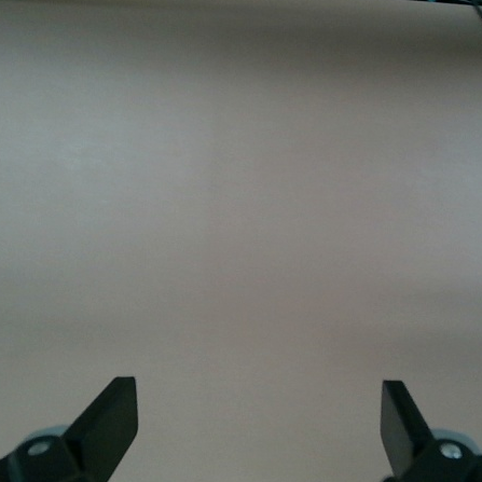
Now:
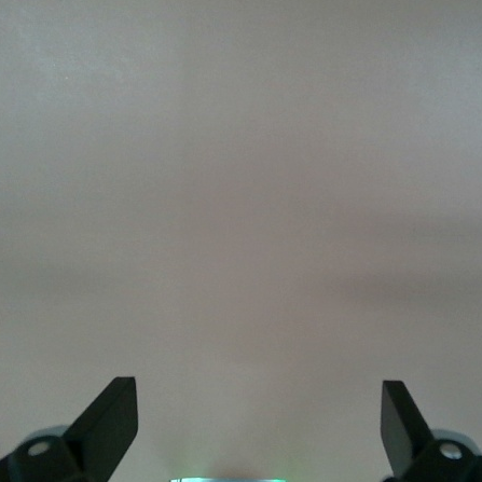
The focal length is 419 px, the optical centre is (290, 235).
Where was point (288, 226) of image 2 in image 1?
[305, 336]
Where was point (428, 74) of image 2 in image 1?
[436, 191]
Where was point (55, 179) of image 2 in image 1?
[84, 290]
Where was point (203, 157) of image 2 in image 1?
[223, 270]
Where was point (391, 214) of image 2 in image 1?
[407, 322]
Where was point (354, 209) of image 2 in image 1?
[369, 318]
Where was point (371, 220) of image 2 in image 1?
[387, 329]
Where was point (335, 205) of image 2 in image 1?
[351, 314]
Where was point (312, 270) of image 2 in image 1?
[329, 379]
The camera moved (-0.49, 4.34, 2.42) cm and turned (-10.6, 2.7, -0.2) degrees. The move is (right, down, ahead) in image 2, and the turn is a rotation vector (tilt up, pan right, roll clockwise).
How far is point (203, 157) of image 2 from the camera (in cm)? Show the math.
Same point in image 1: (223, 270)
Lens distortion: small
With the camera's turn undone = (223, 270) rotated by (10.6, -2.7, 0.2) degrees = (202, 192)
Disparity in y = 192 − 157 = 35 px
Pixels from centre = 192 − 235 = -43 px
Depth = (focal length × move down − pixels from centre × move ahead) / disparity = (419 × 4.34 − (-43) × 2.42) / 35 = (1818.46 − (-104.06)) / 35 = 1922.52 / 35 = 54.9 cm
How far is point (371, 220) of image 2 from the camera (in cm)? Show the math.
Same point in image 1: (387, 329)
Lens distortion: small
With the camera's turn undone = (387, 329) rotated by (10.6, -2.7, 0.2) degrees = (364, 250)
Disparity in y = 250 − 220 = 30 px
Pixels from centre = 250 − 235 = 15 px
Depth = (focal length × move down − pixels from centre × move ahead) / disparity = (419 × 4.34 − 15 × 2.42) / 30 = (1818.46 − 36.3) / 30 = 1782.16 / 30 = 59.4 cm
